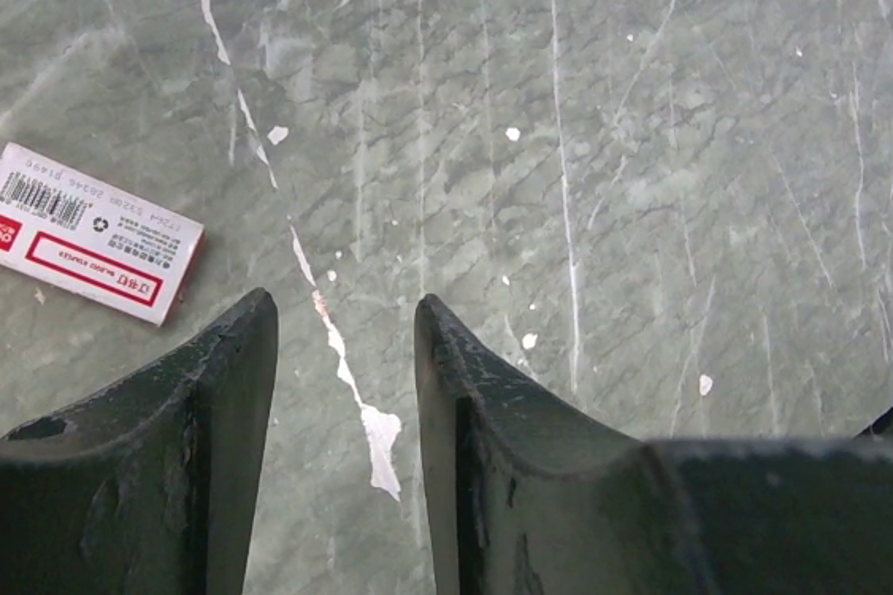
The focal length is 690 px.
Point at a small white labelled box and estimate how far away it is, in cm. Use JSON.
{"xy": [59, 226], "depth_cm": 22.3}
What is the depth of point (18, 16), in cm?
24.4
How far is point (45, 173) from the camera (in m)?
0.22
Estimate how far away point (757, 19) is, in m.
0.40
